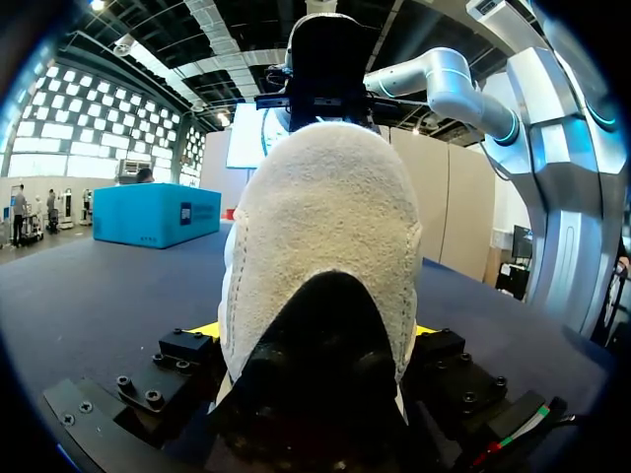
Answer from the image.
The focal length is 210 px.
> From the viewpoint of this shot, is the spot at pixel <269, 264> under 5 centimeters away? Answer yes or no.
no
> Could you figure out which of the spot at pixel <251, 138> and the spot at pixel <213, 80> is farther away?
Of the spot at pixel <251, 138> and the spot at pixel <213, 80>, the camera is farther from the spot at pixel <213, 80>.
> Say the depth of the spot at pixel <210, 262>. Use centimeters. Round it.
The estimated depth of the spot at pixel <210, 262> from the camera is 32 centimeters.
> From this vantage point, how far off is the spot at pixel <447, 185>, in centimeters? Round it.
Measured from the camera, the spot at pixel <447, 185> is 206 centimeters away.
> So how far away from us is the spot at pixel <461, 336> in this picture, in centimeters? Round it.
From the viewpoint of this photo, the spot at pixel <461, 336> is 14 centimeters away.
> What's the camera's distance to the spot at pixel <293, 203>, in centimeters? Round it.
Looking through the camera, the spot at pixel <293, 203> is about 6 centimeters away.
